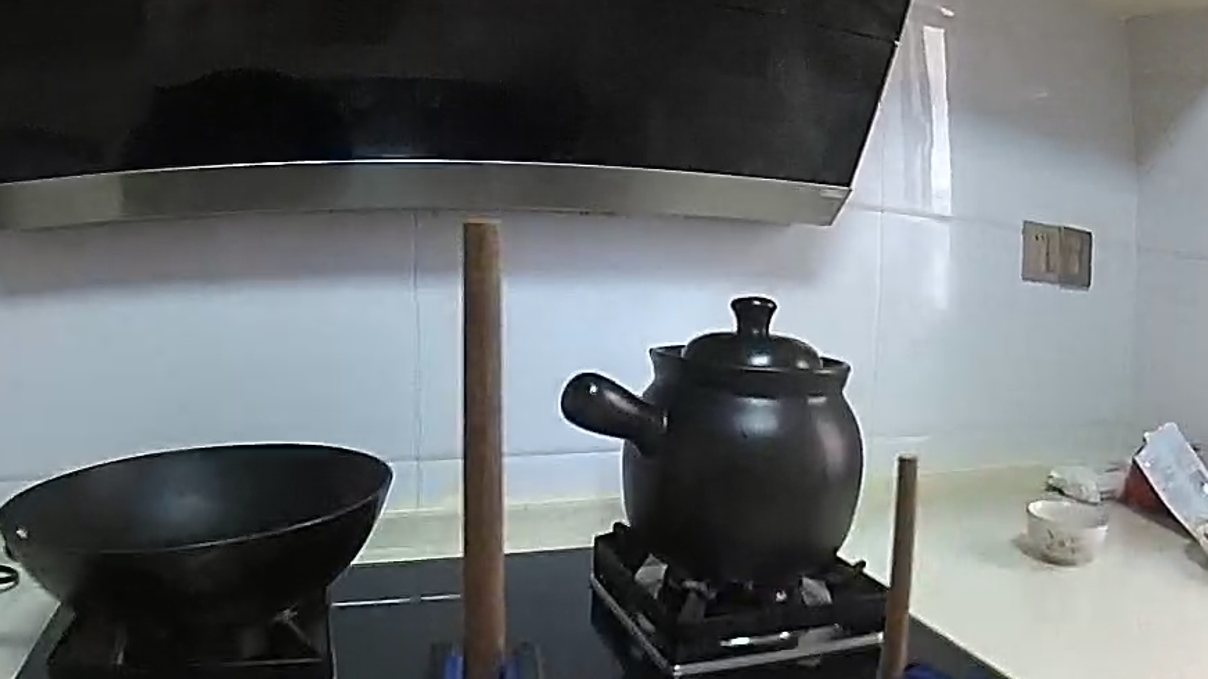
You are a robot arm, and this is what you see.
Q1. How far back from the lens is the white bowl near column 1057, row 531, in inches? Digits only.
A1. 32.5

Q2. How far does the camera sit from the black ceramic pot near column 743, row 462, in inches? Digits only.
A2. 24.8

